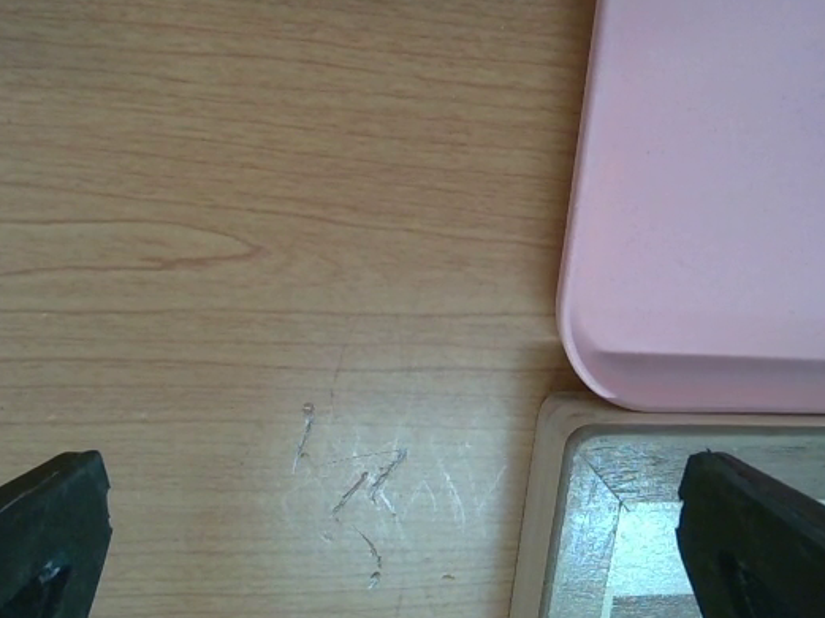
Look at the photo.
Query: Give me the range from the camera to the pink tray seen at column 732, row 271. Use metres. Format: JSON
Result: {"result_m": 0.190}
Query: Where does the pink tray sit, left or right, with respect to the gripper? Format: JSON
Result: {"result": "right"}
